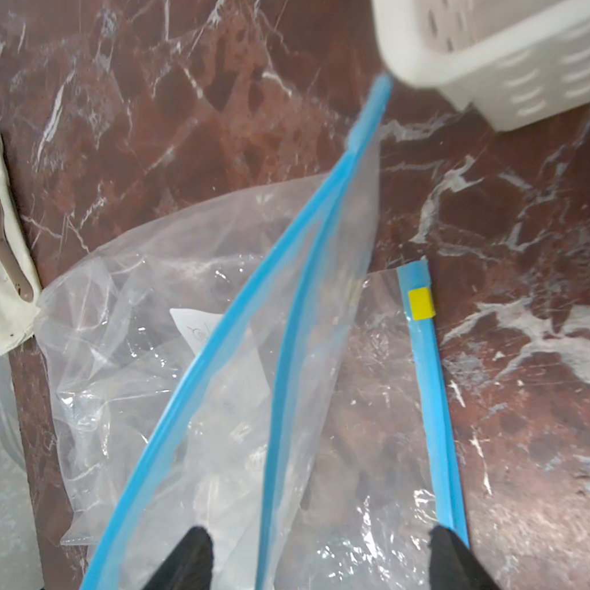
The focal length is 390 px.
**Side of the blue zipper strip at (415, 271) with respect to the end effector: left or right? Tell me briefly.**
Right, as far as I can tell.

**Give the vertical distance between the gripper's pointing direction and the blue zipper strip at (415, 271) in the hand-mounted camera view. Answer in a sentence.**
I'd say 26mm up.

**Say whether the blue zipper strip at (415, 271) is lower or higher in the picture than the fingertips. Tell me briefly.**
In the picture, the blue zipper strip at (415, 271) appears higher than the fingertips.

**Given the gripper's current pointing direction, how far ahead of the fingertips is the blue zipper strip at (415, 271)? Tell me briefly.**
Around 115mm forward.

